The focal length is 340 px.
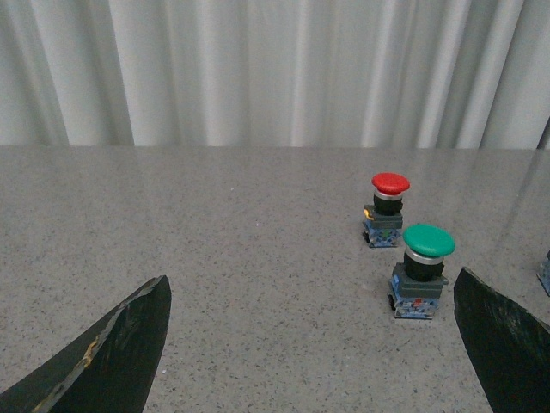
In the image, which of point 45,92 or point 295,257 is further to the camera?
point 45,92

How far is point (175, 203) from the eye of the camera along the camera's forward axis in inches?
18.43

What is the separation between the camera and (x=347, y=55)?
0.600 meters

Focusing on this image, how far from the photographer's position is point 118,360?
0.071 meters

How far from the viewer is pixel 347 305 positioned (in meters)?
0.299

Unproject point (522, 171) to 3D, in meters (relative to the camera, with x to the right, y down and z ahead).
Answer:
(0.422, -0.068, 0.577)

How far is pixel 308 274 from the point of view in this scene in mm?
335

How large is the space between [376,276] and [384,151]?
399mm

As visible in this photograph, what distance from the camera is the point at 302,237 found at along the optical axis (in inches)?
15.45

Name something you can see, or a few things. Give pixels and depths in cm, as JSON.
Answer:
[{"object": "green button", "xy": [428, 243], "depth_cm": 24.9}]

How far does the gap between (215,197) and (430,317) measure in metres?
0.312

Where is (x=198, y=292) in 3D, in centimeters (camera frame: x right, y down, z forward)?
(-6.9, 7.4, 31.1)

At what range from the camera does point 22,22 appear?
587 millimetres

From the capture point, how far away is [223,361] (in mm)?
249

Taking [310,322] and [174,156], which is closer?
[310,322]

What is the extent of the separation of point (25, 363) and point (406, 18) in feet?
2.192

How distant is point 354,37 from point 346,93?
93 millimetres

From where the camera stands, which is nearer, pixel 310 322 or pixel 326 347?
pixel 326 347
